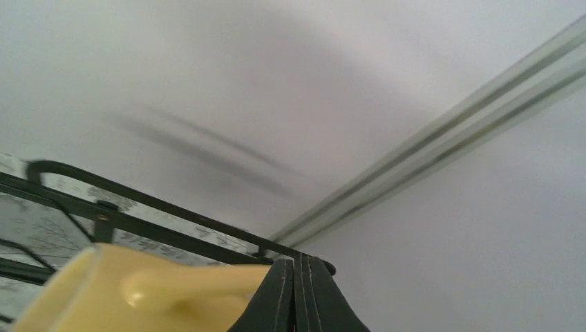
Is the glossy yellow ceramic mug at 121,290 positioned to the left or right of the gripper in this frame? I'm going with left.
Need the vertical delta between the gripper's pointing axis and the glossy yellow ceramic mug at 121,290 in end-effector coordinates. 1.7 cm down relative to the gripper axis.
